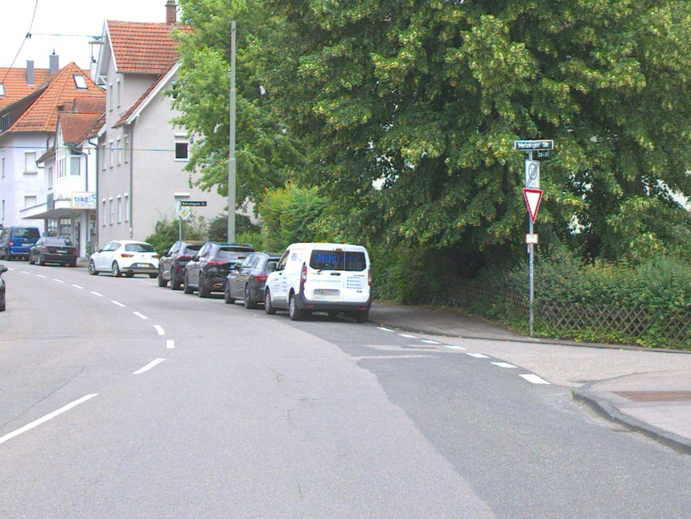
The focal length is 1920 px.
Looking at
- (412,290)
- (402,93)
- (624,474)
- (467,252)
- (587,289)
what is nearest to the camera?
(624,474)

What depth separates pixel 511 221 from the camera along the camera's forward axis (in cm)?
4378

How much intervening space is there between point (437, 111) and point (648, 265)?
254 inches

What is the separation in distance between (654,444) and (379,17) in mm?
27453

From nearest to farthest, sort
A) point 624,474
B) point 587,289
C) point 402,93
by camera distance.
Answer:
point 624,474 → point 587,289 → point 402,93

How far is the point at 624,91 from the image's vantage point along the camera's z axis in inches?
1682

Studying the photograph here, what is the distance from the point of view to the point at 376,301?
144ft

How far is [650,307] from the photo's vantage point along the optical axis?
39975 millimetres

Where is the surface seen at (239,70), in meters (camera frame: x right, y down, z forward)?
(-4.32, -7.66, 78.47)

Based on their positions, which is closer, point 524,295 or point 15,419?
point 15,419

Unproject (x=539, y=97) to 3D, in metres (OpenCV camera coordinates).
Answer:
(4.37, -3.61, 43.19)

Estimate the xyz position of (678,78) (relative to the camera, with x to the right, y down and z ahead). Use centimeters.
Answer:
(783, -421, 4525)

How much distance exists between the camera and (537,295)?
42.4 metres

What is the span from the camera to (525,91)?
41833mm

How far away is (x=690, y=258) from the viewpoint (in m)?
43.4

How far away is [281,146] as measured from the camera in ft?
258

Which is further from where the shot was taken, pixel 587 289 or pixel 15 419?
pixel 587 289

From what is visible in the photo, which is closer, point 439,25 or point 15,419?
point 15,419

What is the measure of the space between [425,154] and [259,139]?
37325 mm

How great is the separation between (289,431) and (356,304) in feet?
88.6

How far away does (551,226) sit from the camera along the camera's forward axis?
4083cm

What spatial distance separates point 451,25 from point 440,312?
27.2 feet

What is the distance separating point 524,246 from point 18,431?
1120 inches
